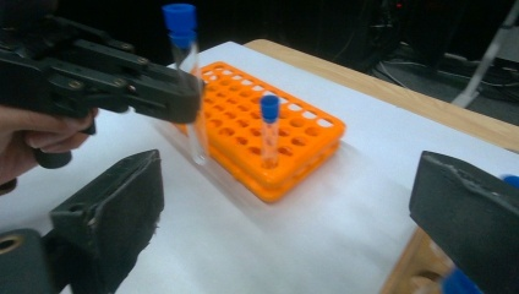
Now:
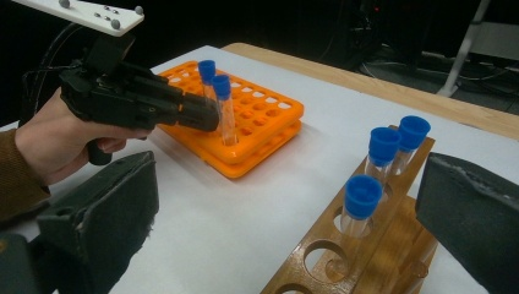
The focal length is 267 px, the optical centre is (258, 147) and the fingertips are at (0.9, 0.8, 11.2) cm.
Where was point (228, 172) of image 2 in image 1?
[263, 194]
